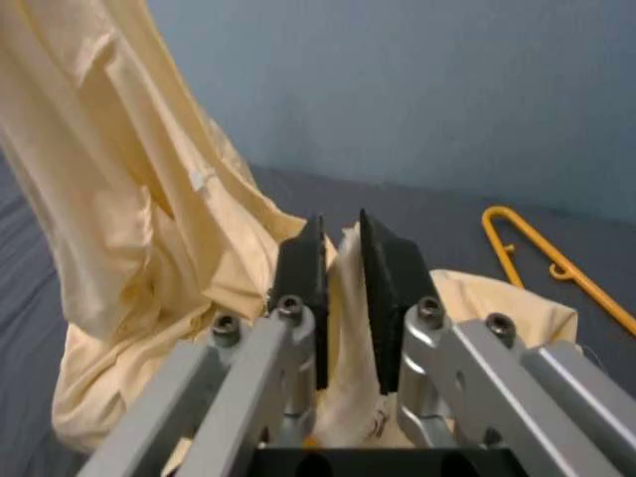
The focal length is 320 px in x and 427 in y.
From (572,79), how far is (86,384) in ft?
2.107

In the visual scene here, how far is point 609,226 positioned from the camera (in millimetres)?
442

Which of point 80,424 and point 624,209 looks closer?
point 80,424

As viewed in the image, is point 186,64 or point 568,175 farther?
point 186,64

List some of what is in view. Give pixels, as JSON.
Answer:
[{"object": "hanger", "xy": [567, 262]}]

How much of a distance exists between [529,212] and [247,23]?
517 mm

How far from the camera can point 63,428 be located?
12.51 inches

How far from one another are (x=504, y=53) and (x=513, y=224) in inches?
6.91

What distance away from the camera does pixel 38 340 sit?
18.10 inches

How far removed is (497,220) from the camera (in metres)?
0.466

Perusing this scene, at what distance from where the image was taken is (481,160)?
1.669ft

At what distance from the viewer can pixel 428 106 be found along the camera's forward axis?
0.507 metres

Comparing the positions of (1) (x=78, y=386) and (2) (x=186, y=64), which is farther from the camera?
(2) (x=186, y=64)

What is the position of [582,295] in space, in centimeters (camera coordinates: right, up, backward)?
(30.0, -4.6, -35.7)

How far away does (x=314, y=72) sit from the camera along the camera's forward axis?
0.561m

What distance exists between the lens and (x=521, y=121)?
1.517 ft

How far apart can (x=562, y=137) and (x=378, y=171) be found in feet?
0.901

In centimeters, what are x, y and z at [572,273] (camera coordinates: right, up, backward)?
(29.7, -2.8, -36.8)
